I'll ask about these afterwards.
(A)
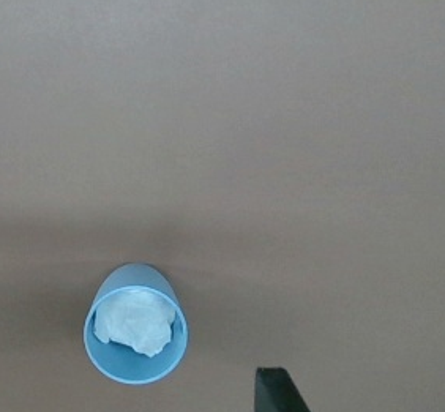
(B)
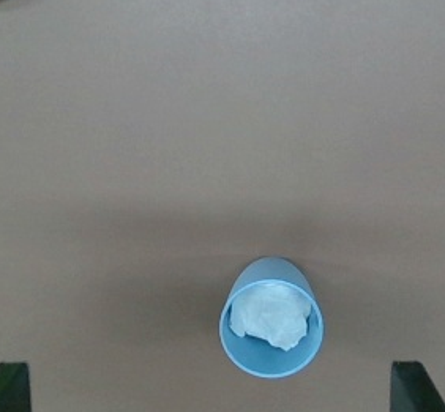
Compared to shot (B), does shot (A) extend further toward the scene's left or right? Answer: Right
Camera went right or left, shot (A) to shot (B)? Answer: Left
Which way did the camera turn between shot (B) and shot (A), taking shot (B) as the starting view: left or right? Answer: Right
